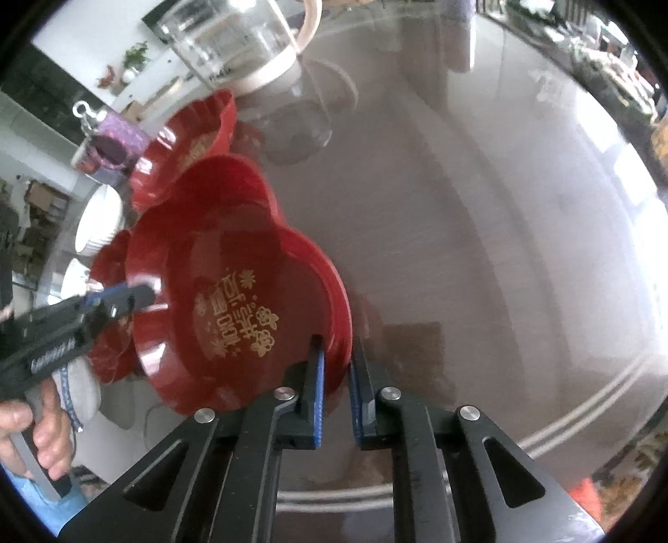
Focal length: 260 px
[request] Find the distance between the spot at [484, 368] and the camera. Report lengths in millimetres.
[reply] 135 mm
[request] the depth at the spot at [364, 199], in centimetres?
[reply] 18.9 cm
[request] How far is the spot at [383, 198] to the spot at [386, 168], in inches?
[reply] 1.1 in
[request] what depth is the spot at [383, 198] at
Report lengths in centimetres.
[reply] 18.5 cm
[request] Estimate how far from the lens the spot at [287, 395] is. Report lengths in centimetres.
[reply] 7.4 cm
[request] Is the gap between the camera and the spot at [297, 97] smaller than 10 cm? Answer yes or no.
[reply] No
